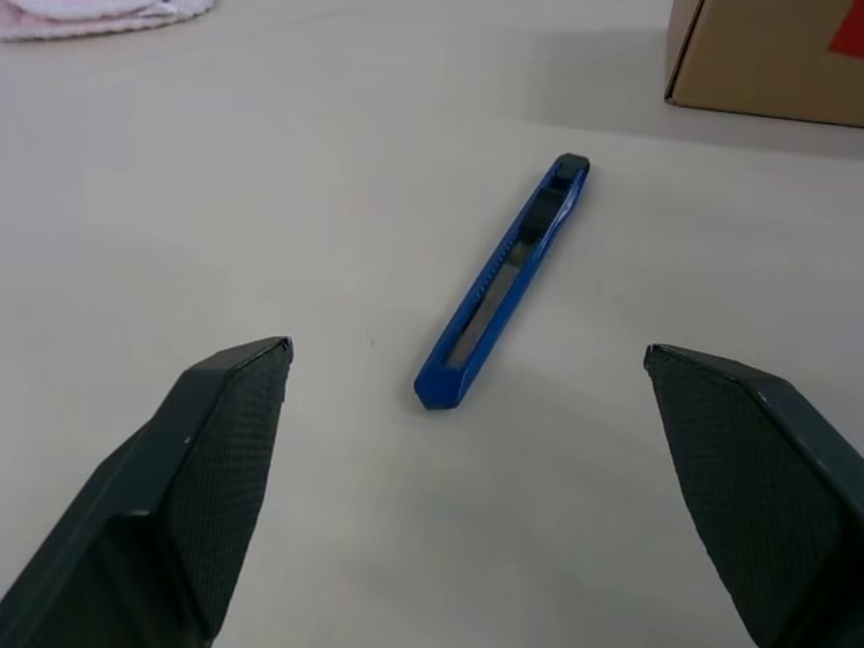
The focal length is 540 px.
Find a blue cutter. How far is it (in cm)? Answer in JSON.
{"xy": [463, 347], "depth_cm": 15.1}
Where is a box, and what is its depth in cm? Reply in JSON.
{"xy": [758, 57], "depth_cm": 21.2}
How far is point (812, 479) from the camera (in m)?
0.061
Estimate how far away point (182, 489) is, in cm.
6.0
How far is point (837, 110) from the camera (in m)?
0.215
